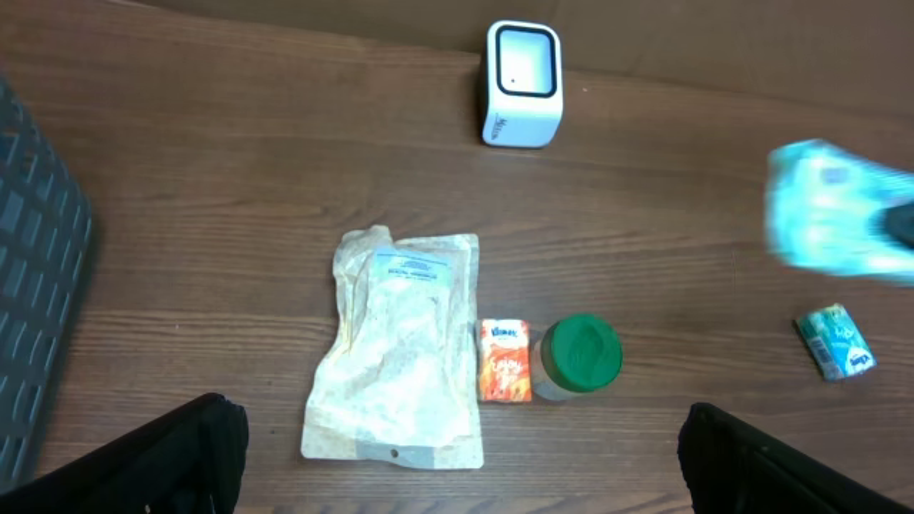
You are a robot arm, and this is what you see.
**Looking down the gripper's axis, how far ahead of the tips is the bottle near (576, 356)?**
Around 0.245 m

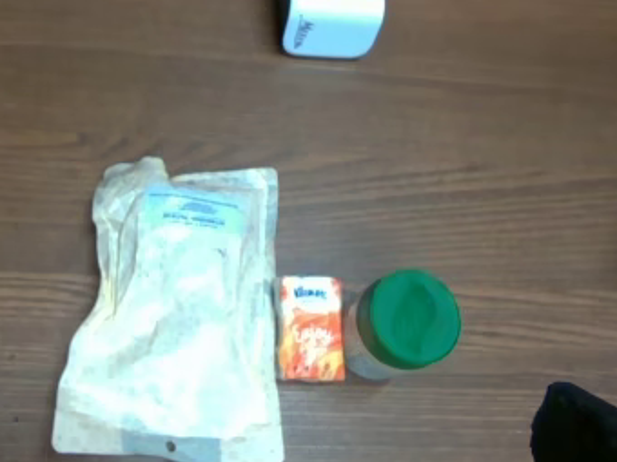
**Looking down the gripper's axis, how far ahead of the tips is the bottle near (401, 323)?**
Around 0.245 m

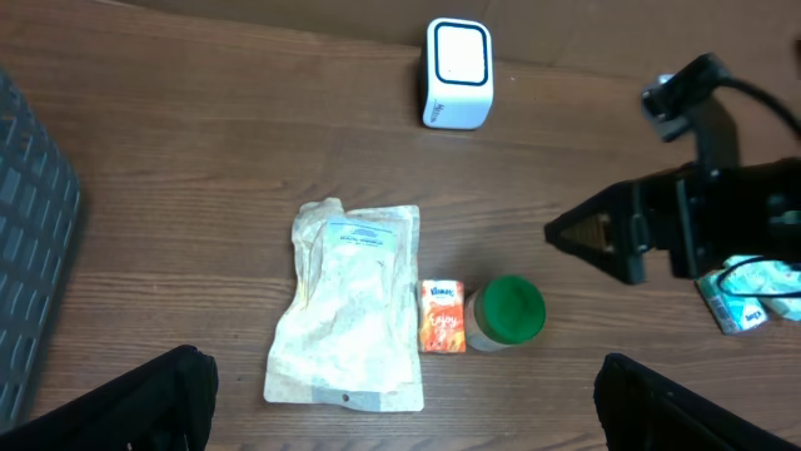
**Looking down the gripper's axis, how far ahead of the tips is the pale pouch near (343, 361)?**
Around 0.232 m

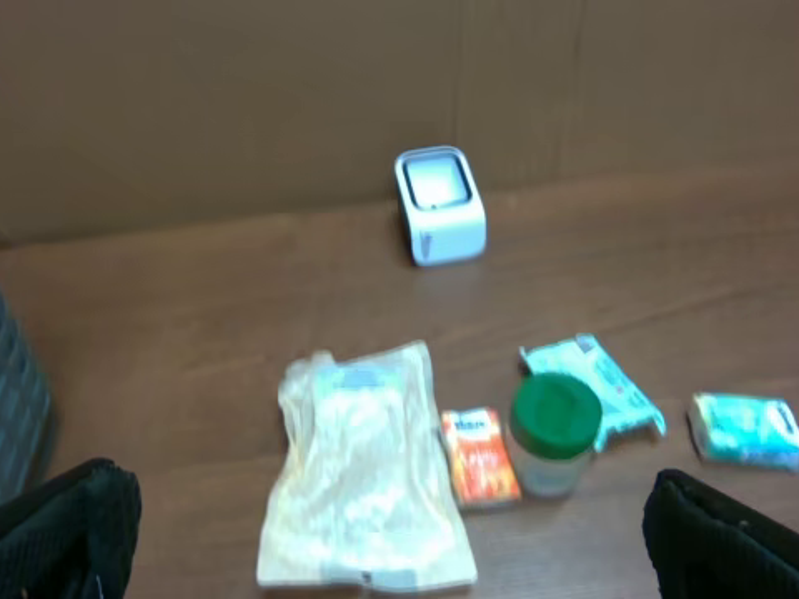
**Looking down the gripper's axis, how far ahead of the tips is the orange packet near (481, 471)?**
Around 0.255 m

